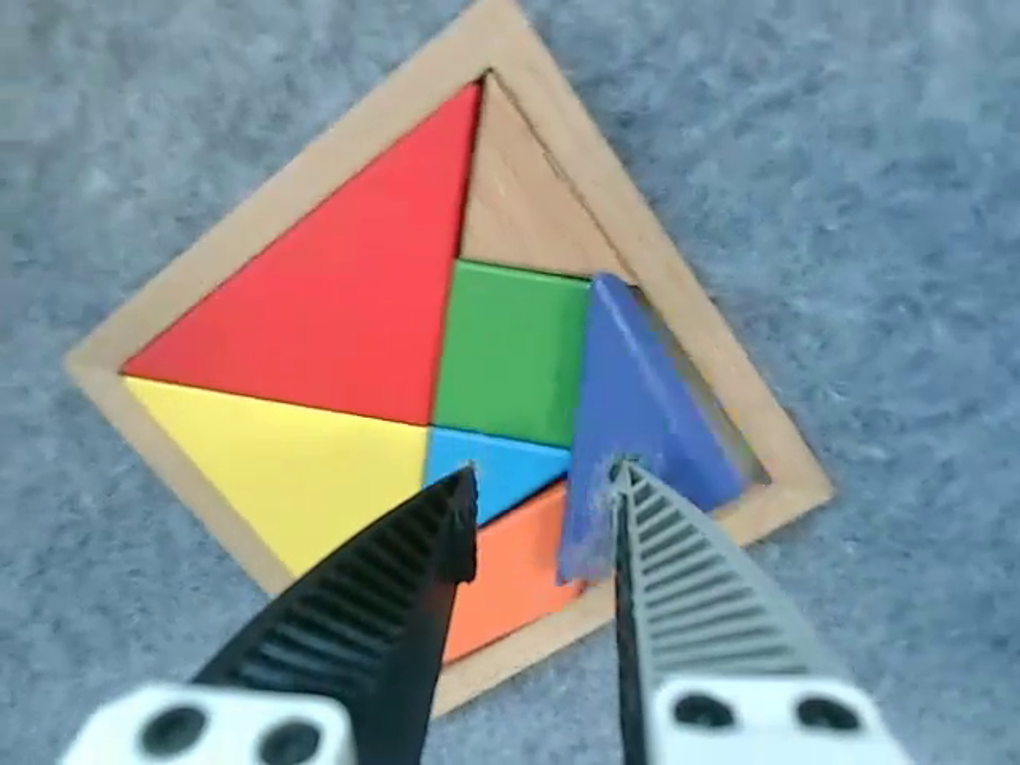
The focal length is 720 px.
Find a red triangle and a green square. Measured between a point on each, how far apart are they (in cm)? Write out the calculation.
Red triangle: at (327, 322), depth ≈ 15.0 cm
Green square: at (515, 322), depth ≈ 14.7 cm
Gap in the image plane ≈ 3.9 cm
Depth gap = 15.0 - 14.7 = 0.3 cm
Straight-line distance = √(gap in the image plane² + depth gap²) = √(3.9² + 0.3²) = 3.9 cm
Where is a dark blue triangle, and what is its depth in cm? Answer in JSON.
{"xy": [639, 413], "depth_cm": 14.6}
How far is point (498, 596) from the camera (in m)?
0.167
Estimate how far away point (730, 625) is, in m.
0.088
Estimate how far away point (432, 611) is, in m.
0.105
